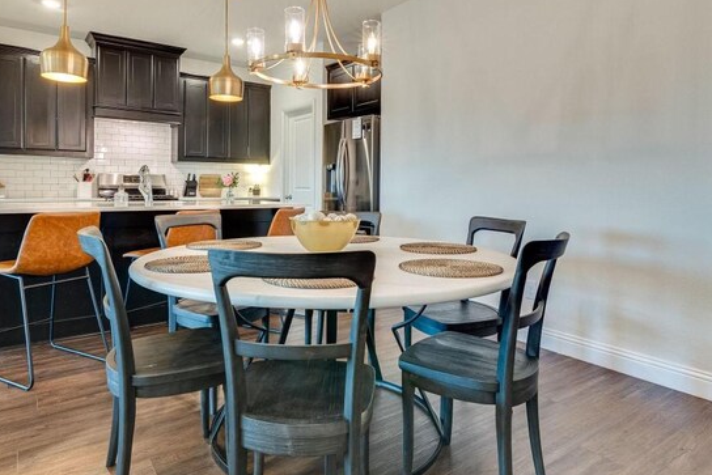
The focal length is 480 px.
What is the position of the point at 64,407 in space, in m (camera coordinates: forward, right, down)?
(2.23, -1.35, 0.78)

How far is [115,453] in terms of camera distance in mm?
1753

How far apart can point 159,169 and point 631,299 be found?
5.21 m

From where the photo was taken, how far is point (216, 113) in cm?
602

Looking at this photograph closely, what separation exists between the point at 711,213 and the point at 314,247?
2024 millimetres

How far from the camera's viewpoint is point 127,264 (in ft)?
10.8

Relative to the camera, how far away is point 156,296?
3523mm

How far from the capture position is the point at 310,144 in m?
5.69

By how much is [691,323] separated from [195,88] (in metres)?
5.46

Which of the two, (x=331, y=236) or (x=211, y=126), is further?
(x=211, y=126)

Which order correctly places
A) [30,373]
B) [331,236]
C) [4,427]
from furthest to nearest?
[30,373]
[4,427]
[331,236]

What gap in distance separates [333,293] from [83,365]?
2.18m

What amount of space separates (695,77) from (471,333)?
1767 millimetres

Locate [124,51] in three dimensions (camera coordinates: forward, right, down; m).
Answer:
(5.14, -2.52, -2.03)

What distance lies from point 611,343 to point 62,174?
5453mm

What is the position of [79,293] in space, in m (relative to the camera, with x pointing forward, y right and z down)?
(3.21, -1.86, 0.38)

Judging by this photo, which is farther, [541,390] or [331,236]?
[541,390]

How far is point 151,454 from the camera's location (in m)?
1.85

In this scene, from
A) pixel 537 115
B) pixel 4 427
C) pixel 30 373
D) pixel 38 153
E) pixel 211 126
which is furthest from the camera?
pixel 211 126

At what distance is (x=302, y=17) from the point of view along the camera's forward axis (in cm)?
213

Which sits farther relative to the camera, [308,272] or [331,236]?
[331,236]

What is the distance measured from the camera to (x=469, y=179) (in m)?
3.62

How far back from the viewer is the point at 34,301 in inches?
121
